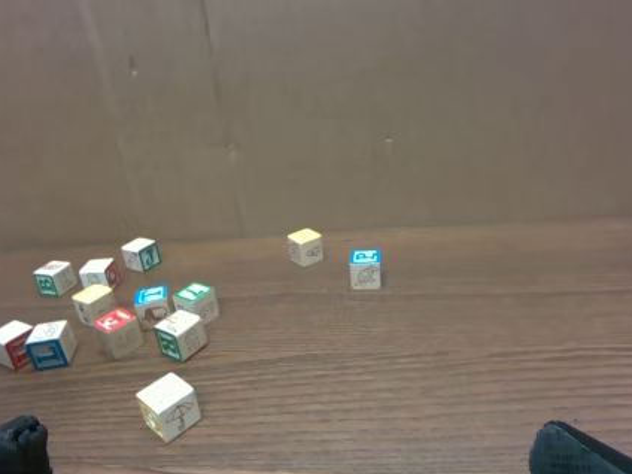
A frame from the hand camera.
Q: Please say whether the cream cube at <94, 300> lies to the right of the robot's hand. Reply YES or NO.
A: NO.
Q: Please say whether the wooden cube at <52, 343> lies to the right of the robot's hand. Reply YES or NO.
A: NO.
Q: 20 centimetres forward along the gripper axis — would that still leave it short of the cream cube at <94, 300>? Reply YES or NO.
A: YES.
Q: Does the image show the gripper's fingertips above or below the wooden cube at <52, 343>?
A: Below.
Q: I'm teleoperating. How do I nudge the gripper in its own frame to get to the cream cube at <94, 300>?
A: Left by 20.5 centimetres, down by 15.5 centimetres, forward by 34.3 centimetres.
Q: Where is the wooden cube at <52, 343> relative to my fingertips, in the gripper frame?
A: Left by 21.8 centimetres, down by 16.4 centimetres, forward by 28.1 centimetres.
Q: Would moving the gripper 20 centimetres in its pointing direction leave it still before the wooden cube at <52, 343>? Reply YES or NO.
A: YES.
